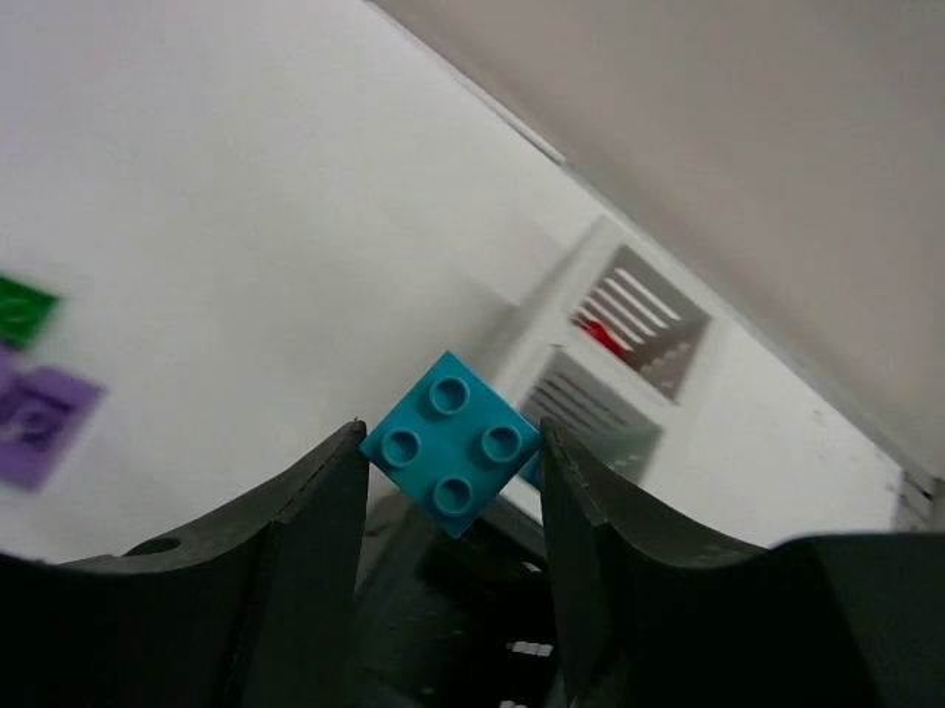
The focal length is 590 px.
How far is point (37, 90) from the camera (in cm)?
38.5
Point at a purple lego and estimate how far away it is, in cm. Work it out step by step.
Location: (47, 404)
Edges: (9, 481), (52, 370)
Size in the image = √((52 - 9)² + (481 - 370)²) = 119 px
Physical size ≈ 6.0 cm
Distance from the camera = focal length × physical size / size in the image = 590 × 6.0 / 119 = 29.7 cm
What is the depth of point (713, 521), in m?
0.464
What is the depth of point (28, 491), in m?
0.303
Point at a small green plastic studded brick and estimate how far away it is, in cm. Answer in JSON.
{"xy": [27, 306], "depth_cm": 31.7}
